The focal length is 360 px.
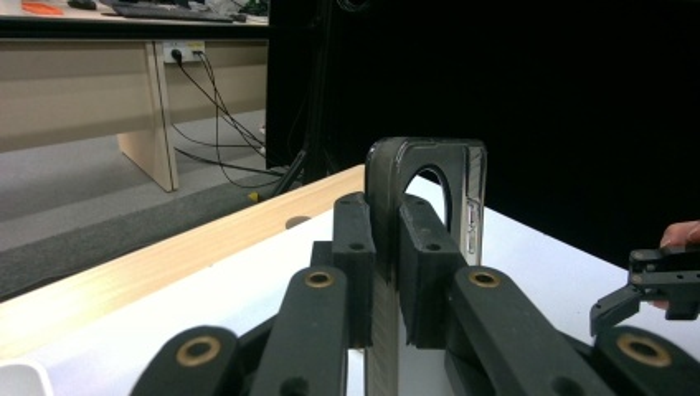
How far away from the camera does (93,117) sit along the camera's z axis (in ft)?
4.437

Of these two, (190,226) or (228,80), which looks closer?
(190,226)

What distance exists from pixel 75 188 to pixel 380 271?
1988mm

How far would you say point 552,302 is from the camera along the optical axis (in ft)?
1.353

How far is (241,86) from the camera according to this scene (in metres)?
1.689

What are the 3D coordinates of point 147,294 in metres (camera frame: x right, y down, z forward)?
(-0.214, 0.102, 0.377)

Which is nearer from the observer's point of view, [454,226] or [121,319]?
[454,226]

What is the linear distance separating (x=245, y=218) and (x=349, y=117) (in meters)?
1.009

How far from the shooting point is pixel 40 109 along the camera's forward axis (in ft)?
4.019

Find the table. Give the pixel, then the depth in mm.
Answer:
(165, 264), 417 mm

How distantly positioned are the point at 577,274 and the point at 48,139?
164.0 cm

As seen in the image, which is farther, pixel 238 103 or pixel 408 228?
pixel 238 103

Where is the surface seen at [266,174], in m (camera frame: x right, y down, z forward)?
(-0.448, -0.132, 1.938)

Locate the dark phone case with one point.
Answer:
[425, 177]

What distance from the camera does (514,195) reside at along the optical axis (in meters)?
1.089

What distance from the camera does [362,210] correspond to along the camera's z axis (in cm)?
10.3

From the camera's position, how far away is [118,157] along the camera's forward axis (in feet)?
6.306

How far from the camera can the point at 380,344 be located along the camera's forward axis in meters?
0.109

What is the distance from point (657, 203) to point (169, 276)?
3.496ft
